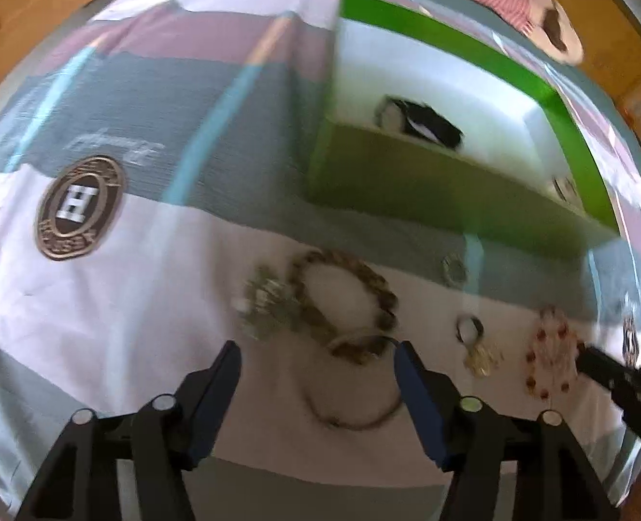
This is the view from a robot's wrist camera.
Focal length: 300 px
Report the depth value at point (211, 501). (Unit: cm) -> 11.0
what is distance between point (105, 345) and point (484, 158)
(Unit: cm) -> 32.2
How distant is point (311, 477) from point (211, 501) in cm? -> 5.6
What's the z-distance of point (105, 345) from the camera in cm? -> 12.7
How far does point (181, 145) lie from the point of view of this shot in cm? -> 17.6
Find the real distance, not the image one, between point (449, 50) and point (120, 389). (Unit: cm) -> 38.4
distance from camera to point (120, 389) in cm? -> 12.1
